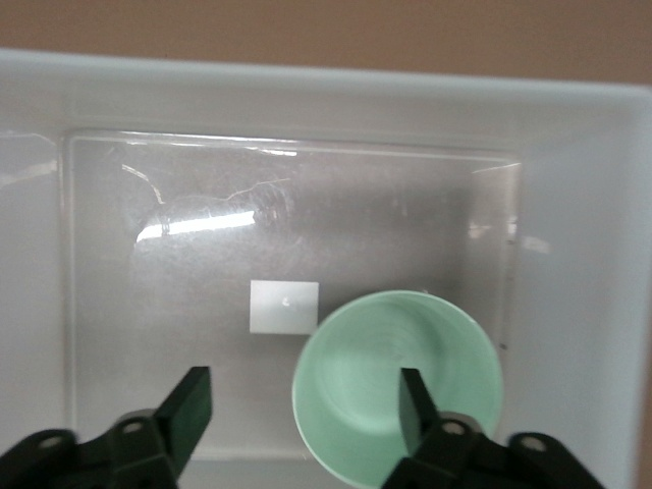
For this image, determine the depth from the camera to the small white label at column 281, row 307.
26.0 centimeters
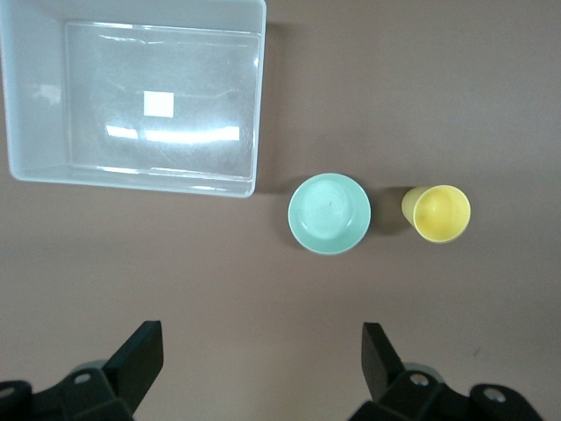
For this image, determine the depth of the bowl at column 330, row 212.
53.3 centimeters
